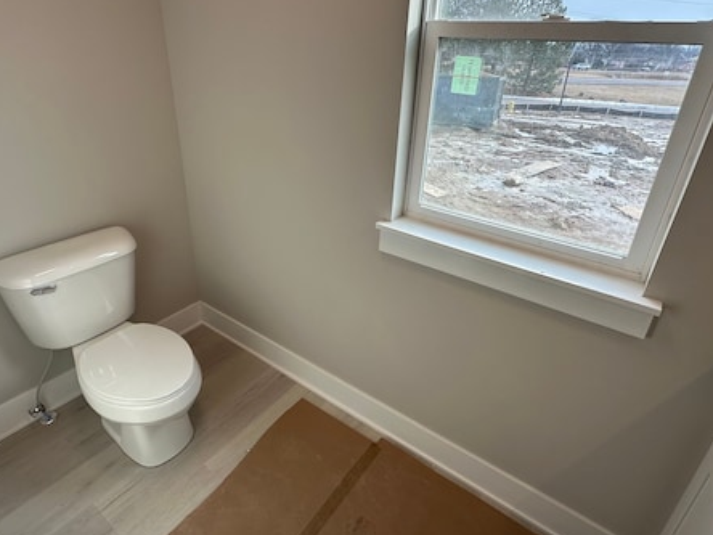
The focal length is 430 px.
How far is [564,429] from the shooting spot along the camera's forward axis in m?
1.33

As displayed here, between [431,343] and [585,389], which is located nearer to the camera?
[585,389]

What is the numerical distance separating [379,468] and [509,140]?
4.04 ft

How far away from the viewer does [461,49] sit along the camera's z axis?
1136 millimetres

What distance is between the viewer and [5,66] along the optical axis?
51.3 inches

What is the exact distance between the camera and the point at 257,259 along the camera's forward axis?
1.87m

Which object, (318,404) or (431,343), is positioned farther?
(318,404)

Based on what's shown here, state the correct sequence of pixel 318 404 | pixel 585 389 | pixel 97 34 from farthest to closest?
pixel 318 404
pixel 97 34
pixel 585 389

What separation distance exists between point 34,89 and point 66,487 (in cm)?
137

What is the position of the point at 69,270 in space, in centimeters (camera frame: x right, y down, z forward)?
(-98, 1, 146)

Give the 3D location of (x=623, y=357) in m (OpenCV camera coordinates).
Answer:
(0.68, 0.22, 1.13)

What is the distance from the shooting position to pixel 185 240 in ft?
6.86

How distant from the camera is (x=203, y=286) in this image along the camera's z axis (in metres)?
2.24

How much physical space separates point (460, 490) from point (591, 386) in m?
0.66

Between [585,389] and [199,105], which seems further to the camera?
[199,105]

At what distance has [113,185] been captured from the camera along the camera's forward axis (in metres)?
1.70

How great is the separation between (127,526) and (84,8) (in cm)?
173

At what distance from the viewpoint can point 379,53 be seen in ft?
3.87

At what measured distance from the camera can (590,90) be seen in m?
1.02

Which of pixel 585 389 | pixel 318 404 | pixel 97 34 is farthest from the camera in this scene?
pixel 318 404

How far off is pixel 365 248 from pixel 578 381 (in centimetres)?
74

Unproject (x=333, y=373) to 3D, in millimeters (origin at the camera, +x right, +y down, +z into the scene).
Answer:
(-101, 440, 1865)

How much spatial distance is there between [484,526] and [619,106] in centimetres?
134
